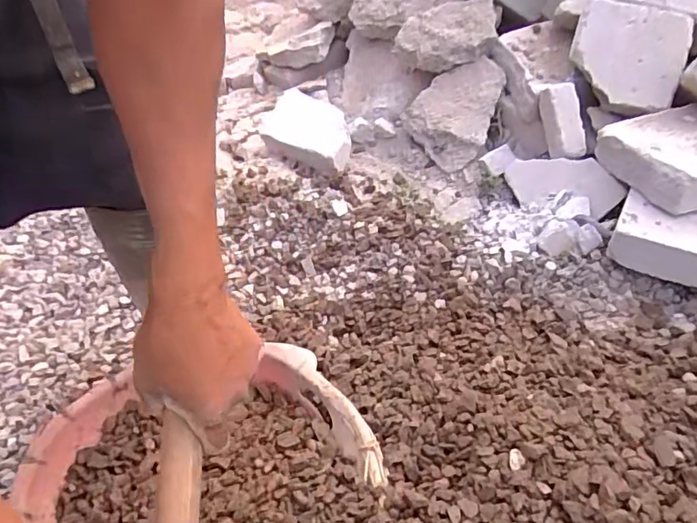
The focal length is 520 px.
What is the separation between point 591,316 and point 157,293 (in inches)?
29.05

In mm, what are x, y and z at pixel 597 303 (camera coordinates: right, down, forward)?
(427, 73, 877)

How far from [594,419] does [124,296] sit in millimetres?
854

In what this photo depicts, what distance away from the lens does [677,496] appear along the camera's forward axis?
497 mm

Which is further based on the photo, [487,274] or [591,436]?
[487,274]

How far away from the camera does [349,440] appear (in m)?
0.687

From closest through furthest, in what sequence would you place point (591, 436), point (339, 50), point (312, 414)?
1. point (591, 436)
2. point (312, 414)
3. point (339, 50)

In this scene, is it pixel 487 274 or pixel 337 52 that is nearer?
pixel 487 274

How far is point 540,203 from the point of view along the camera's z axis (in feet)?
3.259

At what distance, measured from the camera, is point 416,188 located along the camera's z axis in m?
1.118

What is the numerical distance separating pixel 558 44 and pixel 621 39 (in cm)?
13.9

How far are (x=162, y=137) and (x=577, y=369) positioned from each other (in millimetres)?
628

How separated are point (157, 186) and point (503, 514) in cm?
45.5

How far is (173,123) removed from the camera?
0.364 metres

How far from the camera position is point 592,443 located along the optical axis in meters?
0.557

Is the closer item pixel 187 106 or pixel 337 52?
pixel 187 106

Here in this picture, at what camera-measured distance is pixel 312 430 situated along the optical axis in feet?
2.326

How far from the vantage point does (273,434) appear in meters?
0.718

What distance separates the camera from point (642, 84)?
950mm

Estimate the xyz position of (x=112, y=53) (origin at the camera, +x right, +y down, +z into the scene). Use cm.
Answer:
(-15.4, -13.5, 36.3)

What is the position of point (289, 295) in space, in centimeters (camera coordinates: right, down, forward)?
(-11.3, 6.7, 101.0)

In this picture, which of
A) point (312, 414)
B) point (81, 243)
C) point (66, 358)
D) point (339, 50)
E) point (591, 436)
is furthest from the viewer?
point (339, 50)

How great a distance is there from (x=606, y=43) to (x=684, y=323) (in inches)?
20.73
